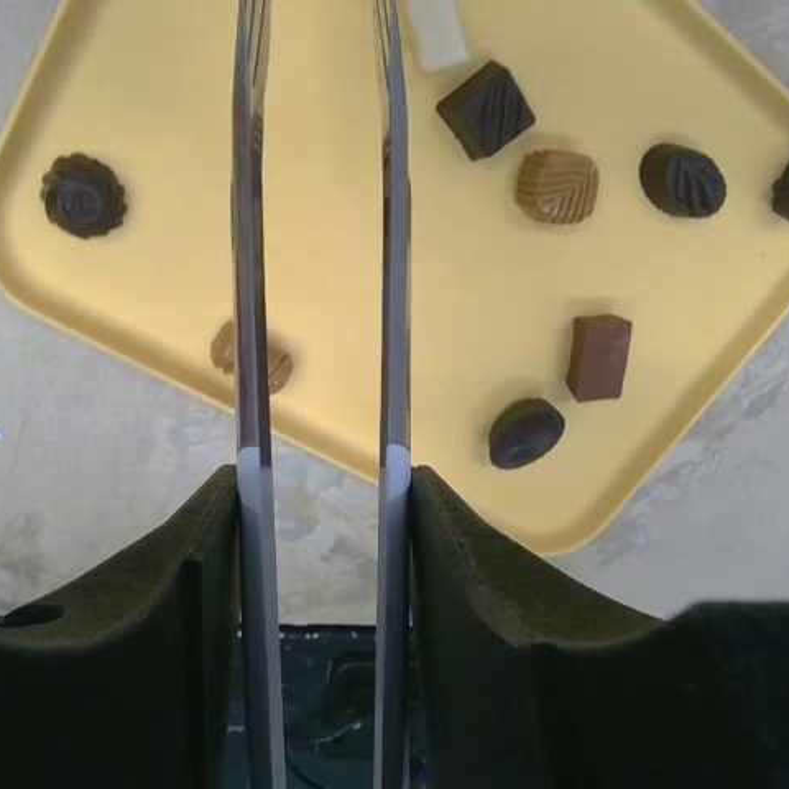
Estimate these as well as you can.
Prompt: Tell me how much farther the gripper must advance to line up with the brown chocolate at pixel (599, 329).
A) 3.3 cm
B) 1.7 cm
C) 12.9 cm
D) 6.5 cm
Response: C

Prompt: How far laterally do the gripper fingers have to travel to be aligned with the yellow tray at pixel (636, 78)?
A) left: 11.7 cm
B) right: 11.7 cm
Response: B

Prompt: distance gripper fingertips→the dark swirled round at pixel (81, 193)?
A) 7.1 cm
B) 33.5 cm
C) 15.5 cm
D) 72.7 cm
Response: C

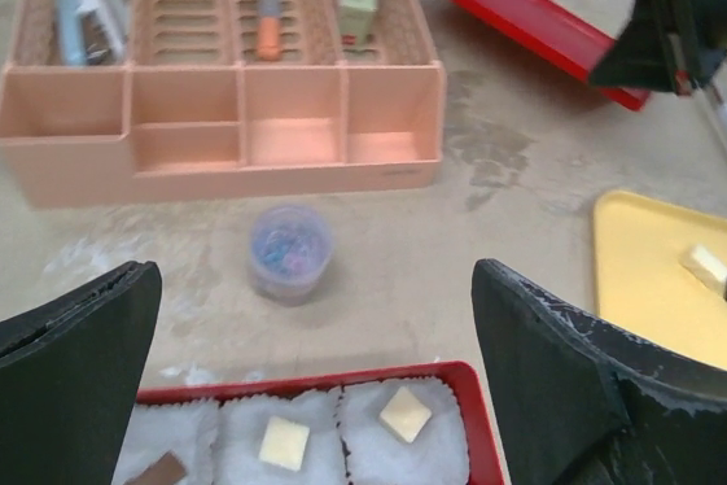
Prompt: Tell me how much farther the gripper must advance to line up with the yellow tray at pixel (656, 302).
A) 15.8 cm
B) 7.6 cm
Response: A

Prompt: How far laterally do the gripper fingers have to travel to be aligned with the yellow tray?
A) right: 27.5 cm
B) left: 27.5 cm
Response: A

